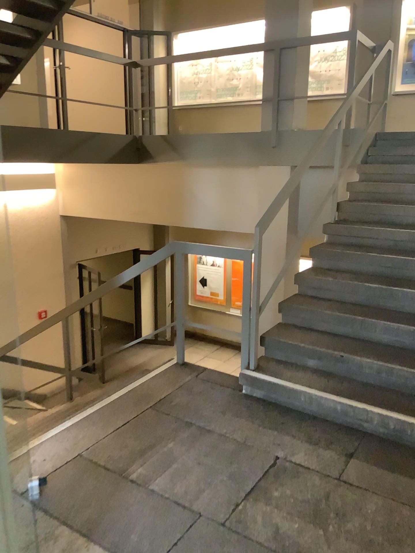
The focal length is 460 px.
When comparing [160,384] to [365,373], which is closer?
[365,373]

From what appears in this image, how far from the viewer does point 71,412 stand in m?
2.72

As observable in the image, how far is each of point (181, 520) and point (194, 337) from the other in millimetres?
1635

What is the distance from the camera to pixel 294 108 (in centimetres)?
488

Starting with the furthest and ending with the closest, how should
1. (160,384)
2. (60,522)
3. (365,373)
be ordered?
(160,384)
(365,373)
(60,522)

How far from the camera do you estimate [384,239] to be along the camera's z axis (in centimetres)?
363

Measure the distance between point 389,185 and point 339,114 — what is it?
77 cm

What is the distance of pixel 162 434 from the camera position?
2.56 meters

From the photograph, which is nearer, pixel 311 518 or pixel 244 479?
pixel 311 518

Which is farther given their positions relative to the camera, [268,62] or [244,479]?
[268,62]

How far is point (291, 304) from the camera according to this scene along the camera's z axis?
344 cm

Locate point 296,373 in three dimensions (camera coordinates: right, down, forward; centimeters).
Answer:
(57, 65, 293)

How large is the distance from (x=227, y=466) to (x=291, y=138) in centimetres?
365

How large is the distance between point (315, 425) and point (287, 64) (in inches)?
147

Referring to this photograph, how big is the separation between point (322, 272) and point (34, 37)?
2.94m

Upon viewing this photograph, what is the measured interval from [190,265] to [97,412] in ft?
3.87

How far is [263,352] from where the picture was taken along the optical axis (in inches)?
124

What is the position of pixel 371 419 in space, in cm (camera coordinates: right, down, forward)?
(92, 82, 257)

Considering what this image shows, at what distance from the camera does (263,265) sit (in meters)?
3.12

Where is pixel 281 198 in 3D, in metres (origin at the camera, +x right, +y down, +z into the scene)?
(0.50, -0.48, 3.09)

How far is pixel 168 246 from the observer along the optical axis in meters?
3.37

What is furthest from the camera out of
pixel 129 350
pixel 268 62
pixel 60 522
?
pixel 268 62

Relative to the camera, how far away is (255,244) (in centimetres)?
301
